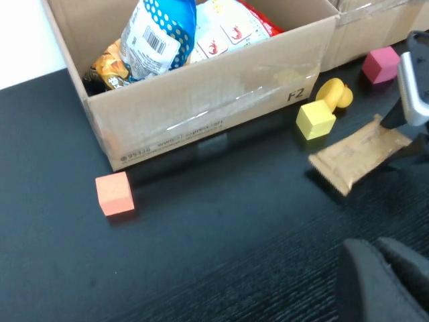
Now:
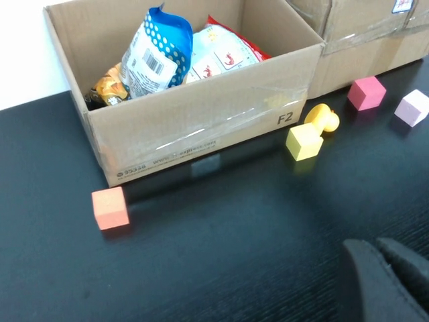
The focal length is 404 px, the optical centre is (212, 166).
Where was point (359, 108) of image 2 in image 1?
[374, 81]
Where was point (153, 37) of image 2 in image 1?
[153, 14]
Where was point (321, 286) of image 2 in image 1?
[332, 271]
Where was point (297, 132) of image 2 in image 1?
[309, 110]
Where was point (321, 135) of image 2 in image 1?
[333, 113]
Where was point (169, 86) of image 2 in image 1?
[172, 66]
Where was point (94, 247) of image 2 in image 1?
[100, 234]
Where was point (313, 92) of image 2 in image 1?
[326, 65]
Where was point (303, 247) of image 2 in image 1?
[313, 231]
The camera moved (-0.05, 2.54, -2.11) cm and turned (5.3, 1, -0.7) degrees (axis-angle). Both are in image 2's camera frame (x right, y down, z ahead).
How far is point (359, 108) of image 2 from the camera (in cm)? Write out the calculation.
In image 1: (374, 81)
Lens distortion: small
With the camera's turn undone = (374, 81) rotated by (-5.3, -1, 0.7) degrees = (364, 122)
Disparity in y = 122 - 108 = 14 px
Pixels from centre = 122 - 166 = -44 px
Depth = (focal length * move down - pixels from centre * move ahead) / disparity = (404 * 2.54 - (-44) * (-2.11)) / 14 = (1026.16 - 92.84) / 14 = 933.32 / 14 = 66.7 cm
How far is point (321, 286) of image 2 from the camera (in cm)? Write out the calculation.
In image 1: (332, 271)
Lens distortion: small
With the camera's turn undone = (332, 271) rotated by (-5.3, -1, 0.7) degrees = (326, 313)
Disparity in y = 313 - 286 = 27 px
Pixels from centre = 313 - 166 = 147 px
Depth = (focal length * move down - pixels from centre * move ahead) / disparity = (404 * 2.54 - 147 * (-2.11)) / 27 = (1026.16 - (-310.17)) / 27 = 1336.33 / 27 = 49.5 cm
